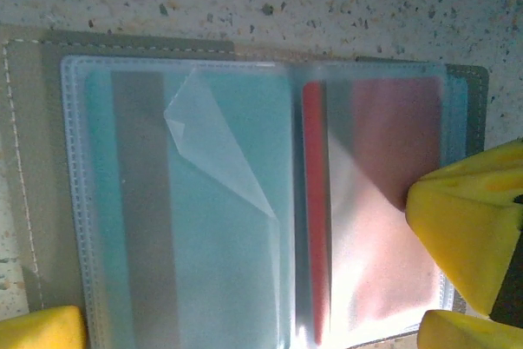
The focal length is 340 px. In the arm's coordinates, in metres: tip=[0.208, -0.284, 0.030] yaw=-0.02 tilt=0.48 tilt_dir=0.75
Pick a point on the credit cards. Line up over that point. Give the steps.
Credit cards: at (219, 282)
Going straight down, the gripper lands at: (238, 311)
Gap right in the picture ≈ -0.006 m
Gap up in the picture ≈ 0.010 m
Picture right, in the arm's axes = (cos(yaw), sin(yaw)) = (cos(-0.02), sin(-0.02)) = (1.000, -0.020)
Picture up, in the arm's axes = (-sin(yaw), cos(yaw)) = (0.020, 1.000)
Move = gap right * picture right + gap up * picture up = -0.006 * (1.000, -0.020) + 0.010 * (0.020, 1.000) = (-0.006, 0.010) m
Target = tip + move = (0.208, -0.284) + (-0.006, 0.010) = (0.202, -0.274) m
Length of the move = sqrt((-0.006)^2 + 0.010^2) = 0.012 m
Lined up before moving (within 0.02 m)? 0.012 < 0.02, so yes
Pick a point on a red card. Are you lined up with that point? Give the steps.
Red card: at (384, 161)
Going straight down, the gripper lands at: (238, 311)
Gap right in the picture ≈ 0.049 m
Gap up in the picture ≈ 0.045 m
Picture right, in the arm's axes = (cos(yaw), sin(yaw)) = (cos(-0.02), sin(-0.02)) = (1.000, -0.020)
Picture up, in the arm's axes = (-sin(yaw), cos(yaw)) = (0.020, 1.000)
Move = gap right * picture right + gap up * picture up = 0.049 * (1.000, -0.020) + 0.045 * (0.020, 1.000) = (0.050, 0.044) m
Target = tip + move = (0.208, -0.284) + (0.050, 0.044) = (0.258, -0.240) m
Length of the move = sqrt(0.050^2 + 0.044^2) = 0.067 m
Lined up (within 0.02 m)? 0.067 >= 0.02, so no
